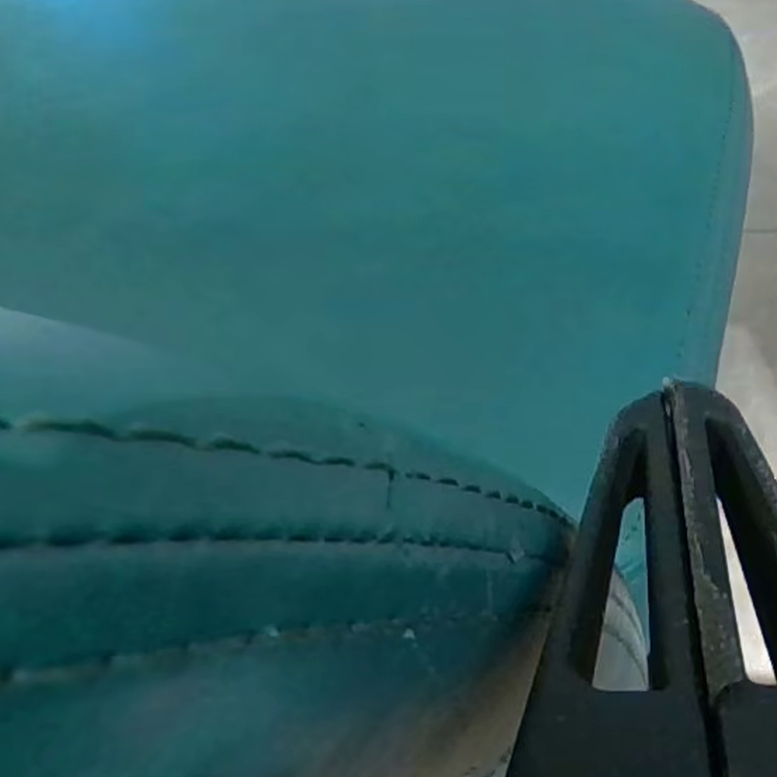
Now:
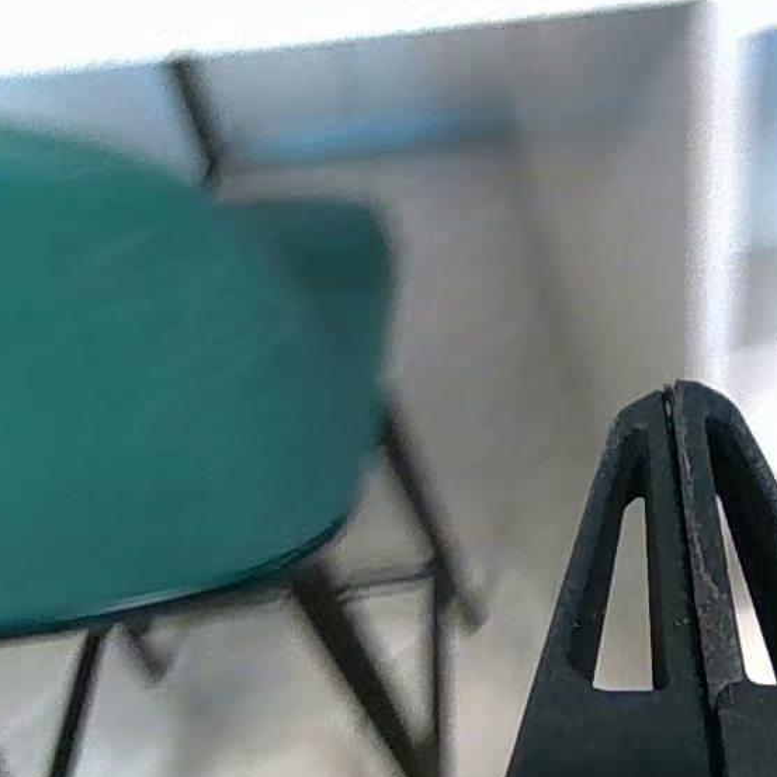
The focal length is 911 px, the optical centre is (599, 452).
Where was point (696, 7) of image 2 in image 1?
out of view
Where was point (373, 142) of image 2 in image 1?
out of view
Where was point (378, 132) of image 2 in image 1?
out of view
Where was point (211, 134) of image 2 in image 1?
out of view
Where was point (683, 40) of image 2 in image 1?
out of view
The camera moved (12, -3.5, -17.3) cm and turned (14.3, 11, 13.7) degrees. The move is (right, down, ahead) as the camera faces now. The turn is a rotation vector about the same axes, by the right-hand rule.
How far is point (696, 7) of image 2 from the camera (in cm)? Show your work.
Same point in image 1: out of view, so can't triangulate
Depth by eye ≈ 47.3 cm
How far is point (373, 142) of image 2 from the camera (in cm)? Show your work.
Same point in image 1: out of view, so can't triangulate
Depth by eye ≈ 228.4 cm
